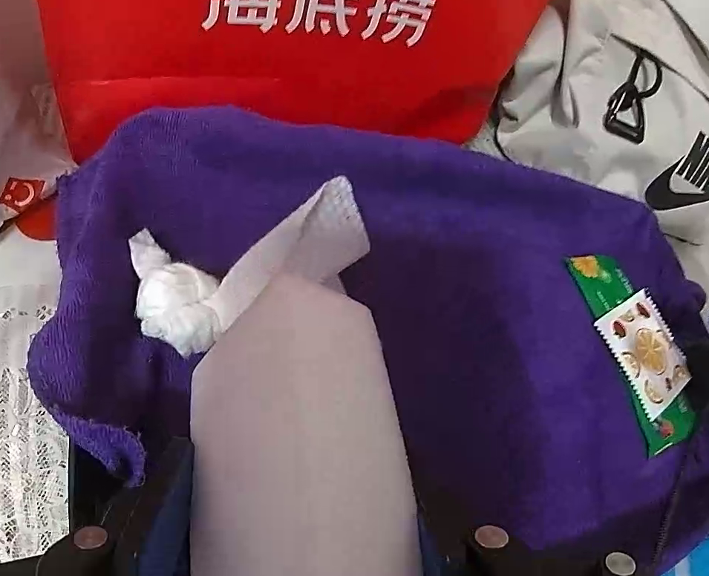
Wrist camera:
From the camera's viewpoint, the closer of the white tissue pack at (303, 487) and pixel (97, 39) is the white tissue pack at (303, 487).
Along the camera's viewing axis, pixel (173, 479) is 8.5 cm out.
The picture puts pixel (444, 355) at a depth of 19.0 cm.
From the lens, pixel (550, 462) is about 17.8 cm away.
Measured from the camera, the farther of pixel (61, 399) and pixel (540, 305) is pixel (540, 305).
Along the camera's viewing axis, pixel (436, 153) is 21.8 cm out.
